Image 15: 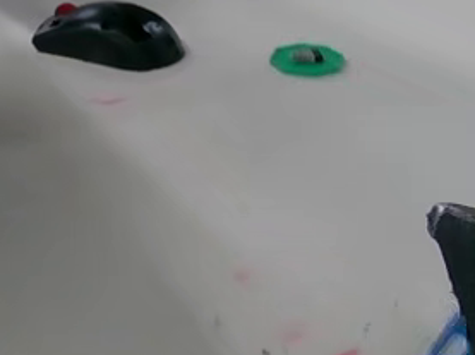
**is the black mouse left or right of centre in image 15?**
left

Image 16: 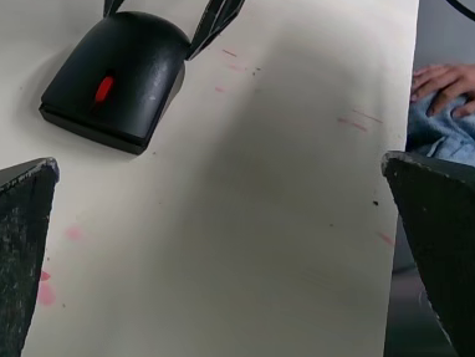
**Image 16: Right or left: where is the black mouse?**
left

